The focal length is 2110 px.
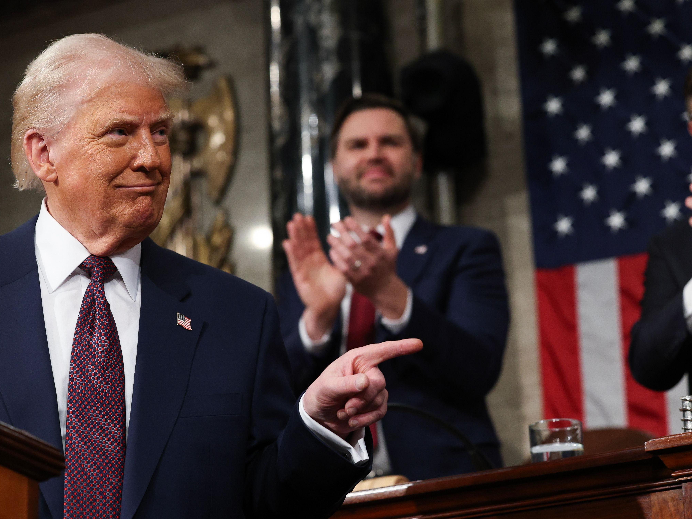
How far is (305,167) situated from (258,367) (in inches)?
265

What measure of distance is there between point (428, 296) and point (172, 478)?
3.70m

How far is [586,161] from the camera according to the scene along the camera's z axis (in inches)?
445

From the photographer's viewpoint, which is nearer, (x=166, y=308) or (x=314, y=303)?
(x=166, y=308)

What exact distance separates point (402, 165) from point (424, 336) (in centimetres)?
148

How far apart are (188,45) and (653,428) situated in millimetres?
4881

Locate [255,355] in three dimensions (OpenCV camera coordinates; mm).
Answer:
(-183, 194, 4284)

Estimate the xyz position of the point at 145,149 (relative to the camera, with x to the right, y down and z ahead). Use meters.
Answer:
(-0.40, -0.22, 4.26)

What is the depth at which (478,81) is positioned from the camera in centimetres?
1140

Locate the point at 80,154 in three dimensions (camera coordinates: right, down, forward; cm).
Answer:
(-53, -21, 425)

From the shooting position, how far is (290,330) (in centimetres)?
761

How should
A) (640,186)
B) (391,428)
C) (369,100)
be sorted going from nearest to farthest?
(391,428) < (369,100) < (640,186)

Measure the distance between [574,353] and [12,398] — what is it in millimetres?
7511

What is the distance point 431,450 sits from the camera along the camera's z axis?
21.7 ft

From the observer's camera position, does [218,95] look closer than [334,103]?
No

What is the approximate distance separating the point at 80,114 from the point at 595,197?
7149 millimetres

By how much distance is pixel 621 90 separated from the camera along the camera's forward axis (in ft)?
36.9

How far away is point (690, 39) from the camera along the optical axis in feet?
35.7

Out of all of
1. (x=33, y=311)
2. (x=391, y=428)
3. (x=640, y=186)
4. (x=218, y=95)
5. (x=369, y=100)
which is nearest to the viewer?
(x=33, y=311)

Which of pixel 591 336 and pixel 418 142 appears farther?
pixel 591 336

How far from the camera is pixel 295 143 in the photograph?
1112cm

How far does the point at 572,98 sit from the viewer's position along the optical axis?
11483 millimetres

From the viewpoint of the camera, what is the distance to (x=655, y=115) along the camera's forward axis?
11.0 metres
